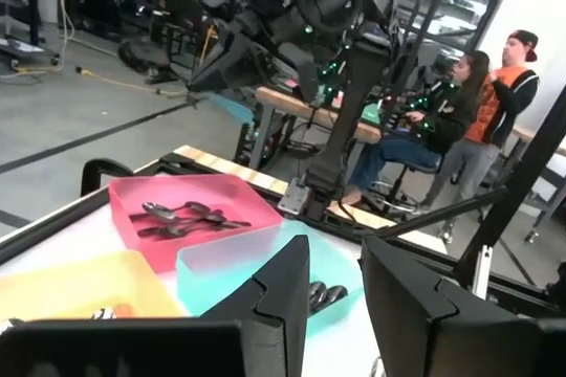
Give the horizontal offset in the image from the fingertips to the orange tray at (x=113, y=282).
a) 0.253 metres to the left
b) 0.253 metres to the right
a
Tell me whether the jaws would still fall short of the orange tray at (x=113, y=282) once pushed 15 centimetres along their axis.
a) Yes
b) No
a
